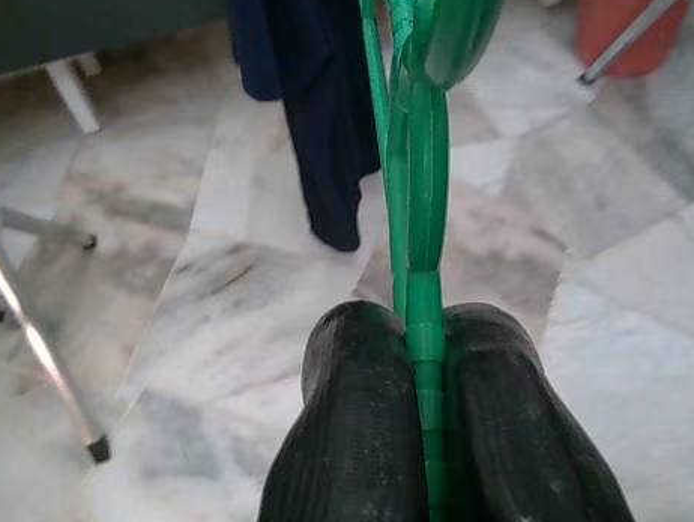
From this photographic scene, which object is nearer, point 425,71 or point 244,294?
point 425,71

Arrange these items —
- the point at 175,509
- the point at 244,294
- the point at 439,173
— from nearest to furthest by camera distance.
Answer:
the point at 439,173 → the point at 175,509 → the point at 244,294

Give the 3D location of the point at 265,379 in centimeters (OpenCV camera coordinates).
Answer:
(-12.2, 18.0, 91.8)

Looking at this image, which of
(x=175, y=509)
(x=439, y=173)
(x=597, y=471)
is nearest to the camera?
(x=597, y=471)

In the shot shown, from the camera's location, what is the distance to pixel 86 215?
1206mm

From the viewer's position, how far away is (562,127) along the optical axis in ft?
3.893

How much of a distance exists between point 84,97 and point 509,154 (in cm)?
88.5

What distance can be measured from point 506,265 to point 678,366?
0.294 m

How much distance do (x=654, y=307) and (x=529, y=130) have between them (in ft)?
1.481

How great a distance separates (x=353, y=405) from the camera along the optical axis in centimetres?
6.5

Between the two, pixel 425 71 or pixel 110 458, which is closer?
pixel 425 71

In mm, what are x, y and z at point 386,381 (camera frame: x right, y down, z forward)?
(5, 14, 69)

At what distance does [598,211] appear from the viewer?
3.392ft

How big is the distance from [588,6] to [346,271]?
721mm

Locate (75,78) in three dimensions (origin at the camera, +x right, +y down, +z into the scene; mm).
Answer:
(-551, -369, 1290)

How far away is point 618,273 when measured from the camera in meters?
0.948

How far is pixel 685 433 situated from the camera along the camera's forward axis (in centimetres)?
78.2

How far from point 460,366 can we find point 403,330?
12 millimetres

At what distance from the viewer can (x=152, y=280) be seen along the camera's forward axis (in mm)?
1075

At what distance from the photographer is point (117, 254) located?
1125mm

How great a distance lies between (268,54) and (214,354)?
18.48 inches

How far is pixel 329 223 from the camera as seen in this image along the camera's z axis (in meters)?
0.961

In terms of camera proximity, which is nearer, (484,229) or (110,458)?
(110,458)
